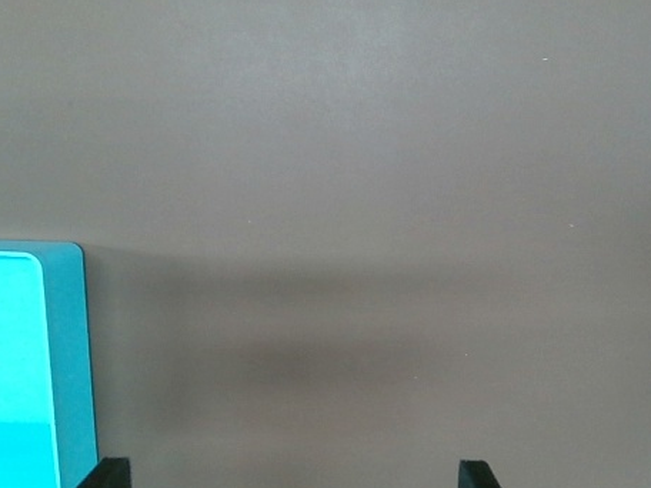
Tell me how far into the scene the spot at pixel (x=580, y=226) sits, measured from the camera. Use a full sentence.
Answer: The distance from the camera to the spot at pixel (x=580, y=226) is 0.556 meters.
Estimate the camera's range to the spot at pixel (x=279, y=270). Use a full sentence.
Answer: The depth of the spot at pixel (x=279, y=270) is 0.565 meters.
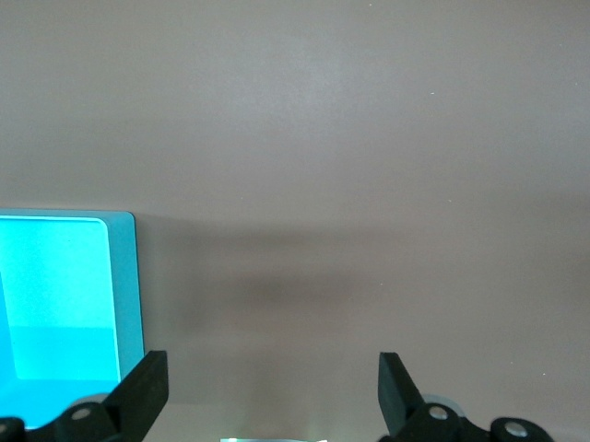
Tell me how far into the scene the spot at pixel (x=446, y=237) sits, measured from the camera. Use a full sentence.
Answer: The distance from the camera to the spot at pixel (x=446, y=237) is 0.571 meters.
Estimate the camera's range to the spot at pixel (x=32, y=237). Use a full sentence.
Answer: The depth of the spot at pixel (x=32, y=237) is 0.555 meters.
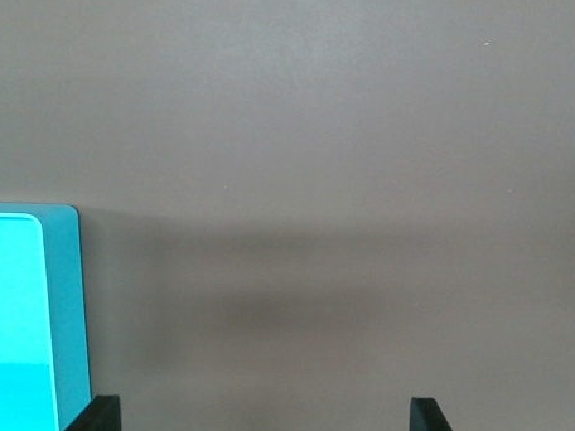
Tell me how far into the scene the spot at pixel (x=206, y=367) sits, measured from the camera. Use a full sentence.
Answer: The distance from the camera to the spot at pixel (x=206, y=367) is 0.603 meters.
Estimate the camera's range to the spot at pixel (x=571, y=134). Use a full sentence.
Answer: The depth of the spot at pixel (x=571, y=134) is 0.538 meters.
